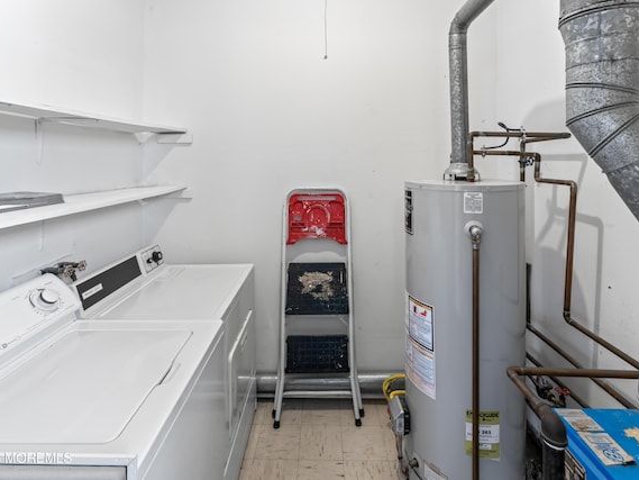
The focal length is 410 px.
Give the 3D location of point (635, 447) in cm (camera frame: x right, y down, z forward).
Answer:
(87, 57, 112)

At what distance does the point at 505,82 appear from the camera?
233 centimetres

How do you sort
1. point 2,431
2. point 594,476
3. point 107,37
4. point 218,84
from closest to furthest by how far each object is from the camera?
point 2,431, point 594,476, point 107,37, point 218,84

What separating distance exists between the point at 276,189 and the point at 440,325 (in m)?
1.37

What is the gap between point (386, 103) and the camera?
2465mm

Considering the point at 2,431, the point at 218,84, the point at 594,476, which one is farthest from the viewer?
the point at 218,84

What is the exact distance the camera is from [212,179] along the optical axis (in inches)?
99.3

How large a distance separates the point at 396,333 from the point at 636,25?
1.98 m

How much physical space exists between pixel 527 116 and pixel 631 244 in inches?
36.4

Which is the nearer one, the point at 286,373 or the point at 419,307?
the point at 419,307

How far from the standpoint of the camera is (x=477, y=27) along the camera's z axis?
2449mm

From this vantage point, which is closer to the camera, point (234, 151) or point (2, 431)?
point (2, 431)

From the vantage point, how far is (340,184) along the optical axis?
252cm

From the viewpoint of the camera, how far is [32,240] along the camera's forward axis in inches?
61.8

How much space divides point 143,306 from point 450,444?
1371 millimetres

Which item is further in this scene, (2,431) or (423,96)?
(423,96)

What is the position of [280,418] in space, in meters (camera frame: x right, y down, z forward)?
(-0.23, 1.03, 2.35)

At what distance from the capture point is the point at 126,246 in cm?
231

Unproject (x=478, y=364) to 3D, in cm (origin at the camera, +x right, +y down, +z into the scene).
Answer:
(59, 46, 151)

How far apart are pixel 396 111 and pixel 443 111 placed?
0.91ft

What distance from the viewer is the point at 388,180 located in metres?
2.50

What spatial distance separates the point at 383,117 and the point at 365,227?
68cm

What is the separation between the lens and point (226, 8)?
2439mm
